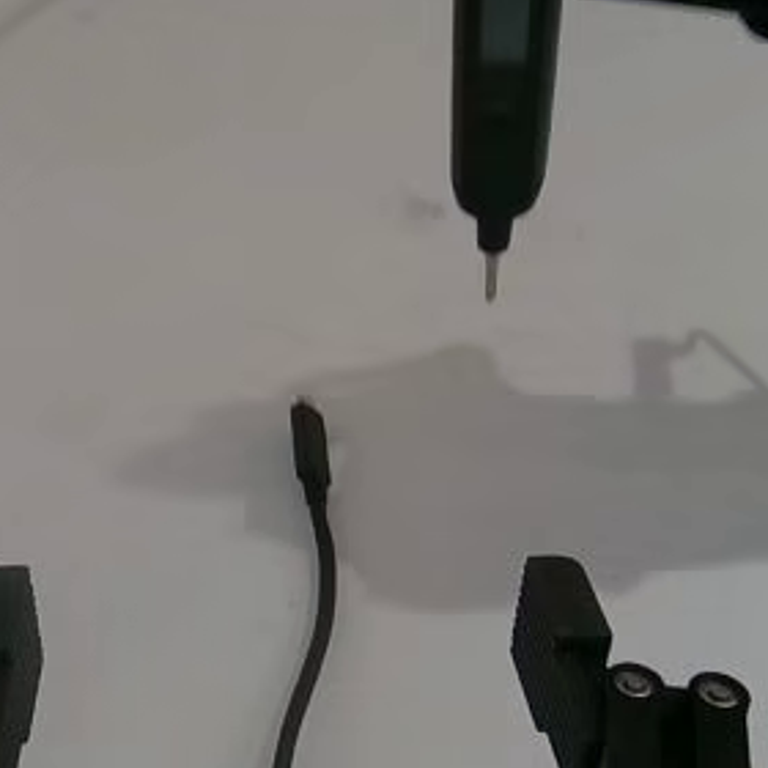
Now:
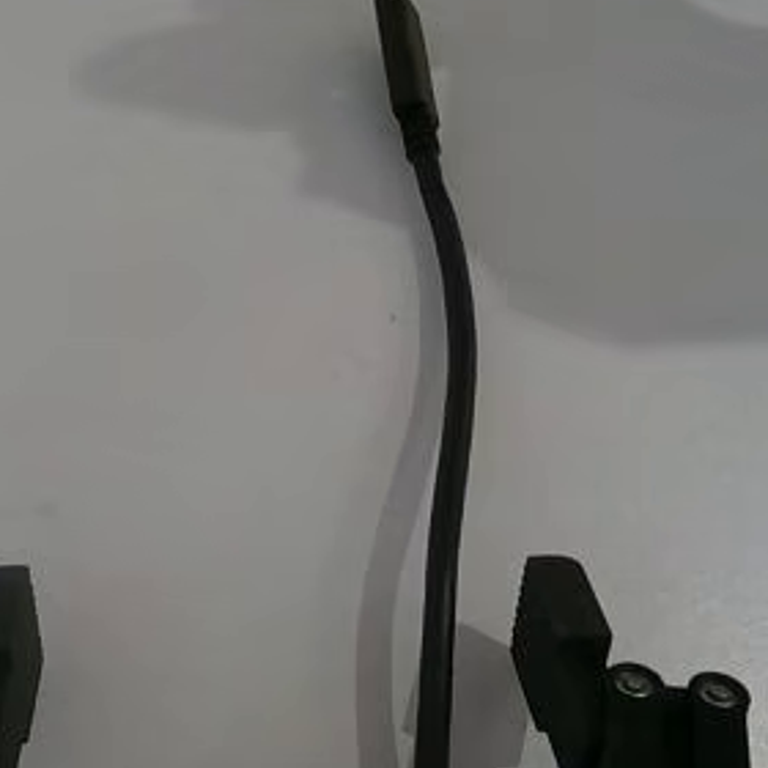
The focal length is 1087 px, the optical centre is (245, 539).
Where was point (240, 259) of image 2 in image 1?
[197, 576]
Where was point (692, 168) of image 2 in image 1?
[499, 495]
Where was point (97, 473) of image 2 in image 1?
[97, 710]
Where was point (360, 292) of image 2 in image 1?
[270, 591]
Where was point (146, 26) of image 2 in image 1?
[157, 436]
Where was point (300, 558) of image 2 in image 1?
[213, 756]
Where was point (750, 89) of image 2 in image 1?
[546, 439]
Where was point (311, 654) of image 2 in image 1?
out of view
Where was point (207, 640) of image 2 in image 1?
out of view
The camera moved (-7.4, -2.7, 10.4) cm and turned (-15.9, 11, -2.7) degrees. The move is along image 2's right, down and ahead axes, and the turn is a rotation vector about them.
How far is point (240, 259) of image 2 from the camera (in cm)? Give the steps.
Match in image 1: (197, 576)
Lens distortion: small
Corrected for the turn = (197, 576) rotated by (15.9, -11, 2.7) degrees = (-17, 257)
Shift in x = -17 - 240 = -257 px
Pixels from centre = -17 - 245 = -262 px
Depth = (focal length * move right - pixels from centre * move ahead) / shift = (1087 * (-7.4) - (-262) * 10.4) / (-257) = (-8043.8 - (-2724.8)) / (-257) = -5319 / (-257) = 20.7 cm
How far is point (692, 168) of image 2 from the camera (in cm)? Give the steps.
Match in image 1: (499, 495)
Lens distortion: small
Corrected for the turn = (499, 495) rotated by (15.9, -11, 2.7) degrees = (301, 194)
Shift in x = 301 - 692 = -391 px
Pixels from centre = 301 - 245 = 56 px
Depth = (focal length * move right - pixels from centre * move ahead) / shift = (1087 * (-7.4) - 56 * 10.4) / (-391) = (-8043.8 - 582.4) / (-391) = -8626.2 / (-391) = 22.1 cm
